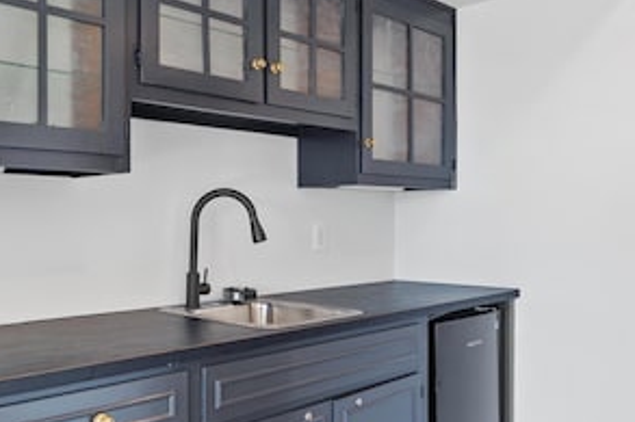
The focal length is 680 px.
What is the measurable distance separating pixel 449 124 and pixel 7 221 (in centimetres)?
195

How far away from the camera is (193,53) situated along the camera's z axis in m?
1.97

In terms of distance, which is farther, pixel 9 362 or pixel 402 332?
pixel 402 332

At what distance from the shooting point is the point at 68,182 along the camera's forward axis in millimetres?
1983

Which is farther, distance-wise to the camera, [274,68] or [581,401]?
[581,401]

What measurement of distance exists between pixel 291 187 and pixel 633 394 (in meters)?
1.52

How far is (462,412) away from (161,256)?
4.19 ft

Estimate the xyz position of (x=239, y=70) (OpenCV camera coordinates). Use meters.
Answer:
(-0.25, -0.44, 2.11)

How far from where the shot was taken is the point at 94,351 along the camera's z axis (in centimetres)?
149

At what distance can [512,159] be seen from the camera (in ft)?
9.73

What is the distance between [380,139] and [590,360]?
120 cm

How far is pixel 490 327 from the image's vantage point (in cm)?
278

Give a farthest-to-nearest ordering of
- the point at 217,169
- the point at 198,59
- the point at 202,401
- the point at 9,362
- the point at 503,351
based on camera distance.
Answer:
the point at 503,351 → the point at 217,169 → the point at 198,59 → the point at 202,401 → the point at 9,362

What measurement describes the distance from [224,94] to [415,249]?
4.97ft

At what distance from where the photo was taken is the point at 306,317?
2393mm

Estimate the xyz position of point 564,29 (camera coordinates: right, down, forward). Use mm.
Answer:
(988, -732, 2825)

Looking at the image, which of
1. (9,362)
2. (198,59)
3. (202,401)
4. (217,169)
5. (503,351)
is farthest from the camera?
(503,351)

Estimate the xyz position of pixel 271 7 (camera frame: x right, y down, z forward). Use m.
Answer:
(-0.15, -0.66, 2.21)

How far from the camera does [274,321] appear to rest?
244 cm

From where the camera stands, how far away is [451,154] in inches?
121

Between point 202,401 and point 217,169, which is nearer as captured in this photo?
point 202,401

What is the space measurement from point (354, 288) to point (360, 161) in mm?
619

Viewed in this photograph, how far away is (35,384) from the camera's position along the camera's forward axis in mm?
1278
